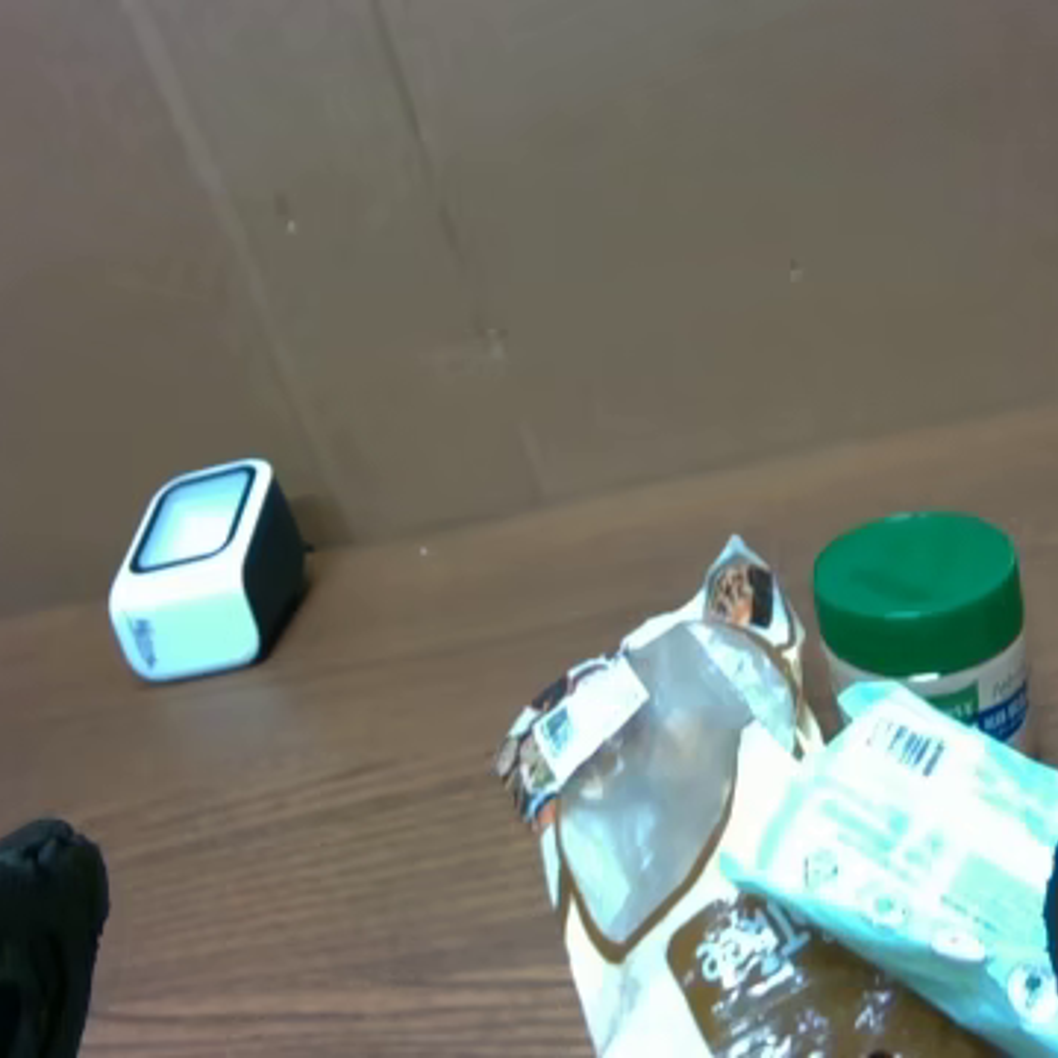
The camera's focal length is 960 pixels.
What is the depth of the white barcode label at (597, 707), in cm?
37.6
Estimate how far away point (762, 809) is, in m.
0.272
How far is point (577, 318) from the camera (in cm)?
60.5
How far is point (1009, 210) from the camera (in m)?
0.539
